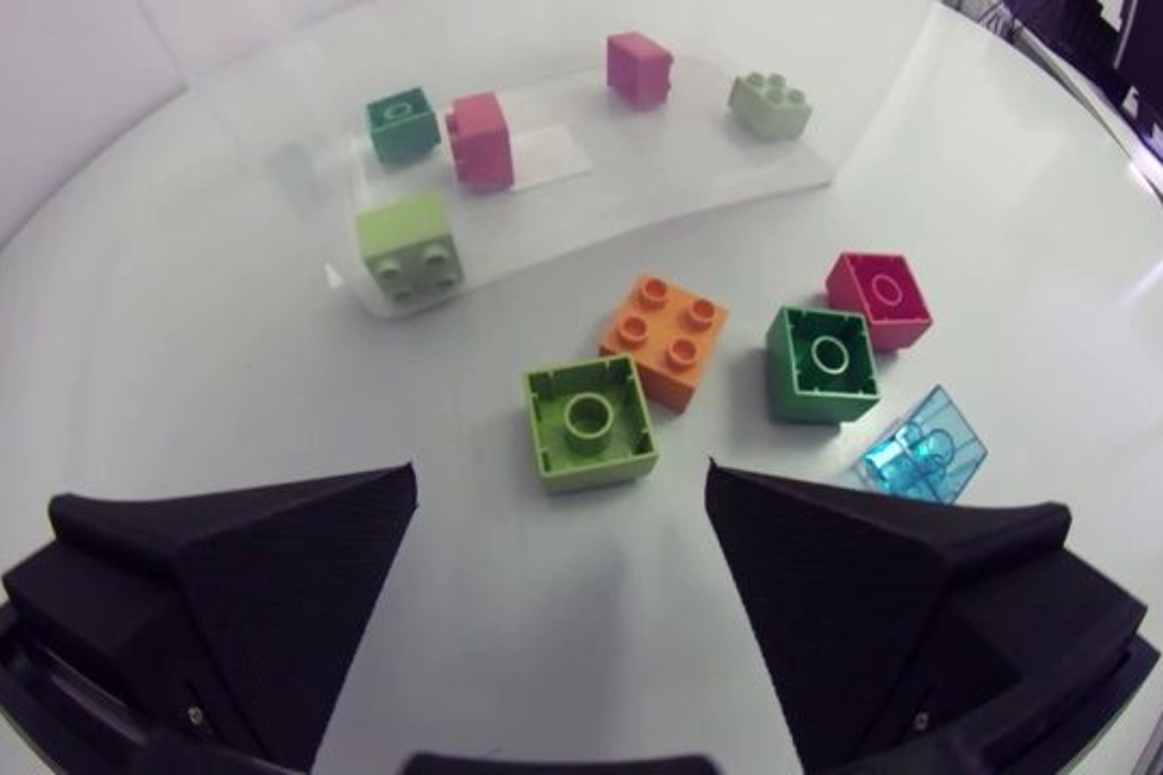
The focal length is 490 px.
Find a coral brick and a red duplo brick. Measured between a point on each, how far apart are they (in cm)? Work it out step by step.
Coral brick: pixel (668, 321), depth ≈ 14.7 cm
Red duplo brick: pixel (477, 125), depth ≈ 11.3 cm
Gap in the image plane ≈ 7.2 cm
Depth gap = 14.7 - 11.3 = 3.4 cm
Distance = √(gap in the image plane² + depth gap²) = √(7.2² + 3.4²) = 8.0 cm
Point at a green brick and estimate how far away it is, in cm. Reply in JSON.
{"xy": [586, 401], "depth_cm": 13.4}
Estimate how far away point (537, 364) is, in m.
0.163
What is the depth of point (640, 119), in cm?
13.1
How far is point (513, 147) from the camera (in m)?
0.125
